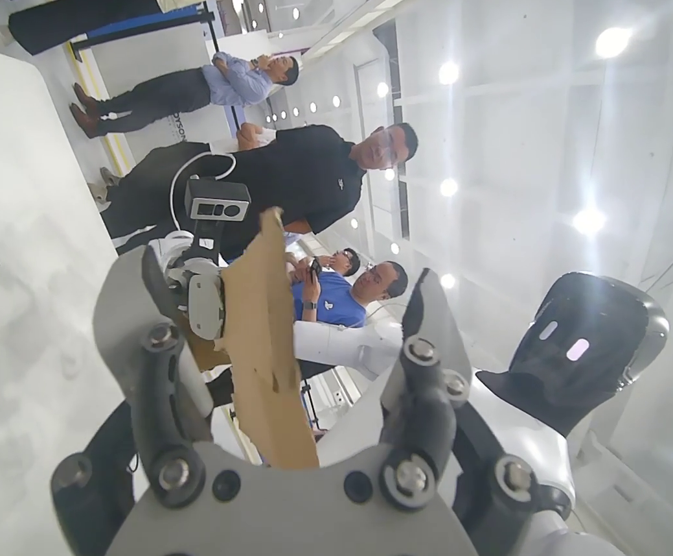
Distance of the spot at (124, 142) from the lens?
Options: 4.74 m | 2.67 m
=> 2.67 m
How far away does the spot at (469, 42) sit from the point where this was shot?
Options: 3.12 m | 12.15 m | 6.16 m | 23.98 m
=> 3.12 m
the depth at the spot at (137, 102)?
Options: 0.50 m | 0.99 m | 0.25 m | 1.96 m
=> 1.96 m
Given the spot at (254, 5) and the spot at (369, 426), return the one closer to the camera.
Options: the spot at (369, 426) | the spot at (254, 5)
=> the spot at (369, 426)
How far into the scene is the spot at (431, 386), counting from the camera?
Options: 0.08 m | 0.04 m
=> 0.08 m
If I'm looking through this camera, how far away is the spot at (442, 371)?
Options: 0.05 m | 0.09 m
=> 0.09 m
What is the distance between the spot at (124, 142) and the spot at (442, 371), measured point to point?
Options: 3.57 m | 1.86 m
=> 3.57 m
